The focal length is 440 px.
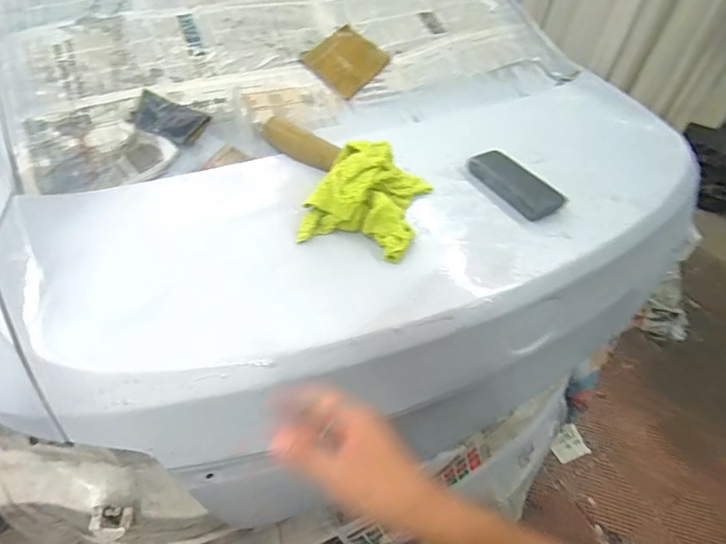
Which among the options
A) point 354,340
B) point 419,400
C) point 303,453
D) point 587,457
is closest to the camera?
point 303,453

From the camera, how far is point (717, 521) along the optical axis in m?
1.370

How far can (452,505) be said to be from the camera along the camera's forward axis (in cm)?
33.0

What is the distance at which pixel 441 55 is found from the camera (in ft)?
2.874

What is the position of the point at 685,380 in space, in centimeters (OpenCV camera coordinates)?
(112.4, 38.2, 165.0)

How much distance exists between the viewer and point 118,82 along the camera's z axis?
0.657 m

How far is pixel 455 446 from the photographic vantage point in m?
0.856

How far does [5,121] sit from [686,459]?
1.983 m

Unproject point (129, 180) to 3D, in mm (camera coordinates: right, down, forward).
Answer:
(-338, -133, 620)

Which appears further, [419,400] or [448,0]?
[448,0]

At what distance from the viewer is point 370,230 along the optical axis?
571 mm

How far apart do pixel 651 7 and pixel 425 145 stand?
87.11 inches

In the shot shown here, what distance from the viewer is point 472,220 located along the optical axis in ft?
2.097

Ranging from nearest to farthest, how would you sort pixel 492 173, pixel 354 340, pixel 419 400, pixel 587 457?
pixel 354 340
pixel 419 400
pixel 492 173
pixel 587 457

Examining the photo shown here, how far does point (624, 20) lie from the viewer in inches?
92.80

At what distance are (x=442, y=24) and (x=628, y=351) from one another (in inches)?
55.41

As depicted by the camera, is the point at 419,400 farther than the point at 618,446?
No

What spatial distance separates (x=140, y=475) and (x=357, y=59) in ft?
2.522

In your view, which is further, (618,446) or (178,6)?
(618,446)

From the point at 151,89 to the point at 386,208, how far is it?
41.7cm

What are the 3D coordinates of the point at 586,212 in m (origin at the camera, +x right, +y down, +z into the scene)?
(0.318, -0.086, 0.665)

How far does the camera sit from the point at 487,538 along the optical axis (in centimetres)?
32.2

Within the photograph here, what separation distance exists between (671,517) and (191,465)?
149.3cm
